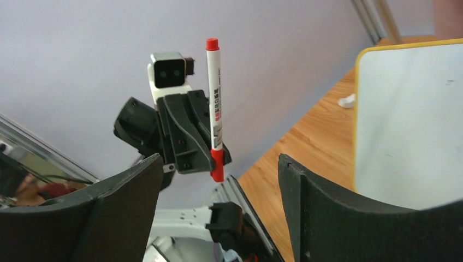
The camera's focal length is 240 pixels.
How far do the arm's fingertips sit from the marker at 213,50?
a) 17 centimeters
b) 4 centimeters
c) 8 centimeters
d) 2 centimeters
c
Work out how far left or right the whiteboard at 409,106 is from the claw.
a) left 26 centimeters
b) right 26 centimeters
b
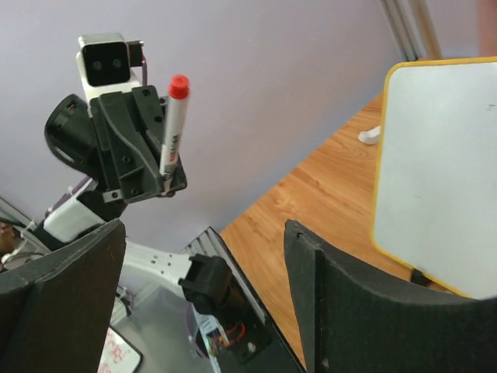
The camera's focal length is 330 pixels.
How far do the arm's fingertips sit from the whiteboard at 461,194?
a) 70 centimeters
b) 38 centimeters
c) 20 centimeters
b
